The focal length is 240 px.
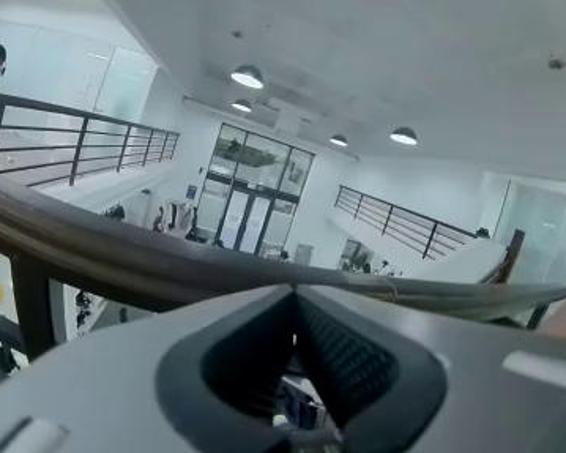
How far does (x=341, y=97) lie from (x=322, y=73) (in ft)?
2.949

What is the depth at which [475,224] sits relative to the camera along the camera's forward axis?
12.139 feet

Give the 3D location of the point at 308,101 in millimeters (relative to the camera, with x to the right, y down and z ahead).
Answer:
(660, -3316, 5775)

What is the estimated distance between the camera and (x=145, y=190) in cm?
644.9

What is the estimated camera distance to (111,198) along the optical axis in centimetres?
292.1

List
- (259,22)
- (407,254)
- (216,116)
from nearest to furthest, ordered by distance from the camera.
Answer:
(259,22) → (407,254) → (216,116)

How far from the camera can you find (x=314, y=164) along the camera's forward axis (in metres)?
7.669

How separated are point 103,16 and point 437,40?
5.676m

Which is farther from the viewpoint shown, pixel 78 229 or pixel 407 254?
pixel 407 254

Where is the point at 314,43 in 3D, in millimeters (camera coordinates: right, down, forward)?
(503, -3015, 3209)

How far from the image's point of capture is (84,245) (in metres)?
0.173

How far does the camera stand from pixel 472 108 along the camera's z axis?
3.116m

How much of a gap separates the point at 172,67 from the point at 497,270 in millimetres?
6037

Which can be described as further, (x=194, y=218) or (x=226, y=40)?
(x=194, y=218)

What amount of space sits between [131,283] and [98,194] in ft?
10.310

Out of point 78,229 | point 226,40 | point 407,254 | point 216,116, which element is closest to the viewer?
point 78,229

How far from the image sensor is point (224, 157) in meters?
7.087

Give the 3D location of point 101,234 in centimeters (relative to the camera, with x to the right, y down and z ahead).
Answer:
(-15.5, 1.2, 18.2)

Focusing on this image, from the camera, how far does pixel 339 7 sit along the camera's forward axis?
2.224 metres

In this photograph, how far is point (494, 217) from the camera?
3870 mm

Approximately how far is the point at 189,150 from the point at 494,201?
7708mm

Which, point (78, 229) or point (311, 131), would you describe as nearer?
point (78, 229)

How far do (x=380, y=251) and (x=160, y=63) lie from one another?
582.6 centimetres
